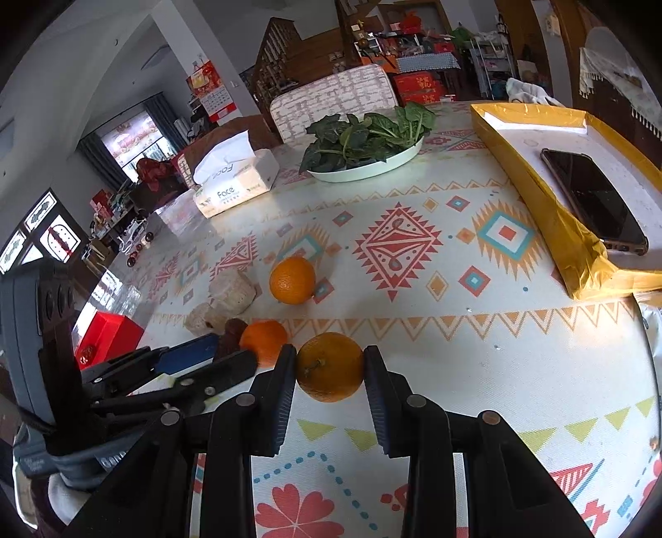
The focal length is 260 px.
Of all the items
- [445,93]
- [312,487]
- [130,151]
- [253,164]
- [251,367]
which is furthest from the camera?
[130,151]

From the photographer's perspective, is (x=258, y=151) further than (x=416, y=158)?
Yes

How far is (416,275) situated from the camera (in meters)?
0.172

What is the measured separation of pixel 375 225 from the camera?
0.732 ft

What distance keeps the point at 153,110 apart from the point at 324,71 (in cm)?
509.5

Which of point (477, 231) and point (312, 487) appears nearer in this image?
point (312, 487)

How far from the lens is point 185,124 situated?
5.057m

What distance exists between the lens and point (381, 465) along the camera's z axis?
0.341 ft

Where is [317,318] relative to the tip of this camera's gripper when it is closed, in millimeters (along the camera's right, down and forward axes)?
(-8, -13, 54)

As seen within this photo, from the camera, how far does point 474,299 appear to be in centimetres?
14.1

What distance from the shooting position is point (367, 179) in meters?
0.285

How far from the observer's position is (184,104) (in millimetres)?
4720

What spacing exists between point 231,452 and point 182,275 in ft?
1.095

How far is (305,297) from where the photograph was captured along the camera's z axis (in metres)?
0.184

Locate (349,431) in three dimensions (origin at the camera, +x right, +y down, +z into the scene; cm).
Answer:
(1.2, 8.0, 12.3)

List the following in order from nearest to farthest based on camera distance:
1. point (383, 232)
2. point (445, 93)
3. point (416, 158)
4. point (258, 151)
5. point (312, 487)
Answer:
point (312, 487) < point (383, 232) < point (416, 158) < point (258, 151) < point (445, 93)

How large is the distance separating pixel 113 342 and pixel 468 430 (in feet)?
1.201

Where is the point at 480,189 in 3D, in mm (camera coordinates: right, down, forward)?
(148, -93, 200)

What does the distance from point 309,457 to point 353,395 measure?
0.045 m

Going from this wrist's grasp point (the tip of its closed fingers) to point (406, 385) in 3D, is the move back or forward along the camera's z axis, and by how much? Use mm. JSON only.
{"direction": "back", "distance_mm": 42}

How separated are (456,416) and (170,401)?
12.3 centimetres

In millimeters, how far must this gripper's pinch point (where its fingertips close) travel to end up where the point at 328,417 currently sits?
39

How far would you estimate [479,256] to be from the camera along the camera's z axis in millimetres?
158

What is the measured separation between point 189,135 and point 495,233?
336.3 centimetres

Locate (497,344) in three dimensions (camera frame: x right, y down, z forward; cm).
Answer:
(9.6, 3.3, 11.8)

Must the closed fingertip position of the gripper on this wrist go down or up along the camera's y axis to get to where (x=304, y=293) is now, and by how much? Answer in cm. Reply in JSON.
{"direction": "up", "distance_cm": 3.1}

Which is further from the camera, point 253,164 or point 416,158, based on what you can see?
point 253,164
